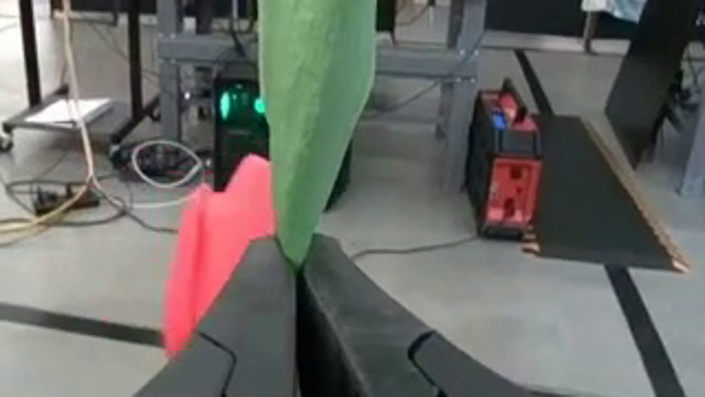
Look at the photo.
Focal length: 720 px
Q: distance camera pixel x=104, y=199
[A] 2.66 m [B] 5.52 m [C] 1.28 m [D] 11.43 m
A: A
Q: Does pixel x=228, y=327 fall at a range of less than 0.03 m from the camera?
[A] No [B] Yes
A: A
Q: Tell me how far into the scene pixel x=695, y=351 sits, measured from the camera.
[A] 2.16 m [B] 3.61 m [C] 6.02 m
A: A
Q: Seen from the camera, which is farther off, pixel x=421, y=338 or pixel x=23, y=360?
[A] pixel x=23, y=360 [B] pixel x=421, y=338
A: A
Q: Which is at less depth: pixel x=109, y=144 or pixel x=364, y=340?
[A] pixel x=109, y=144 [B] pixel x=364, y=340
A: B
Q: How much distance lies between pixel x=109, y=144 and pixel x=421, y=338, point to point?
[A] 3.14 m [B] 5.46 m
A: A
